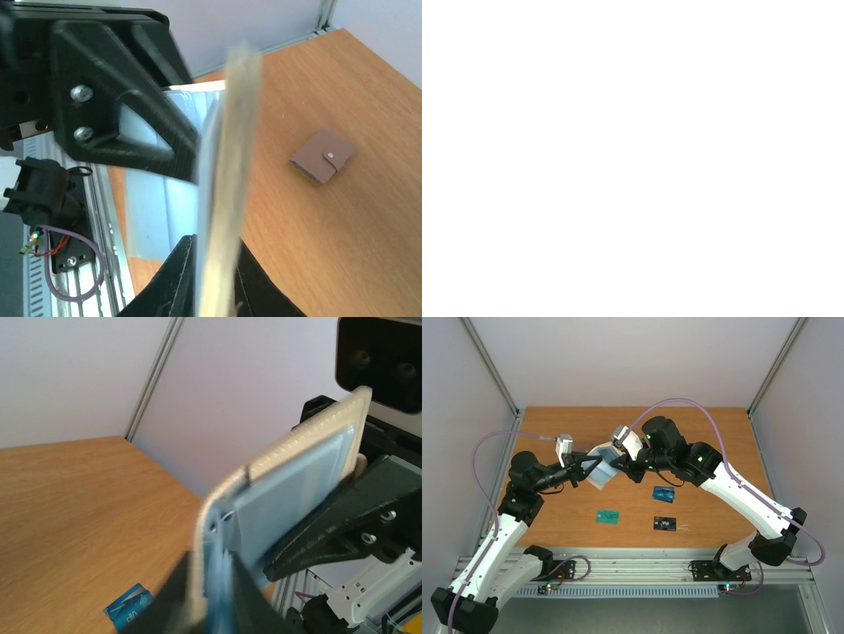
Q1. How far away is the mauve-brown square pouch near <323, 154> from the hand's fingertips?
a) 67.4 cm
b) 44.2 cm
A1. b) 44.2 cm

